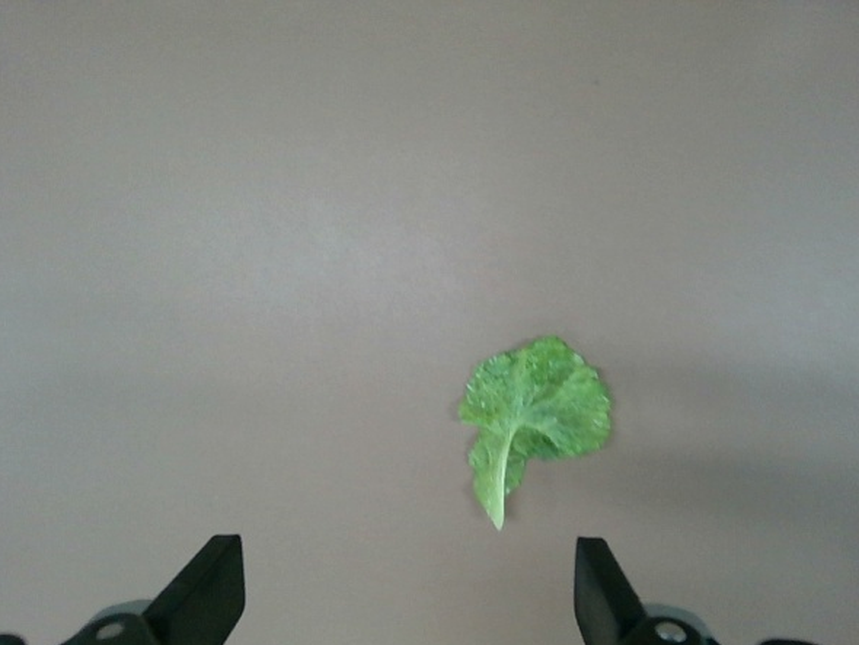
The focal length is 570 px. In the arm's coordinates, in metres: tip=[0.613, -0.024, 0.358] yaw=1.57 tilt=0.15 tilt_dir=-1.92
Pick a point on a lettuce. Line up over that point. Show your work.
Lettuce: pixel (535, 414)
Where the gripper would land: (487, 408)
Offset right in the picture ~ 0.043 m
Offset up in the picture ~ -0.004 m
Picture right, in the arm's axes = (cos(yaw), sin(yaw)) = (cos(1.57), sin(1.57)) = (0.001, 1.000)
Picture up, in the arm's axes = (-sin(yaw), cos(yaw)) = (-1.000, 0.001)
Move = offset right * picture right + offset up * picture up = 0.043 * (0.001, 1.000) + (-0.004) * (-1.000, 0.001) = (0.004, 0.043) m
New position = tip + move = (0.613, -0.024) + (0.004, 0.043) = (0.617, 0.019) m
Length of the move = sqrt(0.004**2 + 0.043**2) = 0.043 m
Lined up before moving (within 0.02 m)? 0.043 >= 0.02, so no
